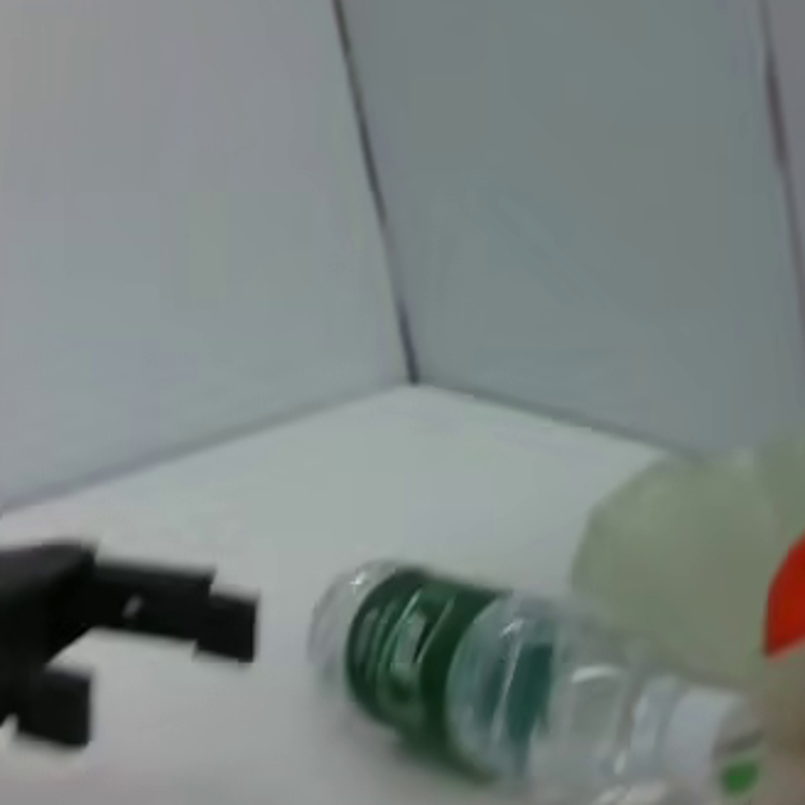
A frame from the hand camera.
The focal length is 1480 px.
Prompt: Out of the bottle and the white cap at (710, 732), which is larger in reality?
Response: bottle

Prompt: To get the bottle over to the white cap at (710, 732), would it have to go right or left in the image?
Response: right

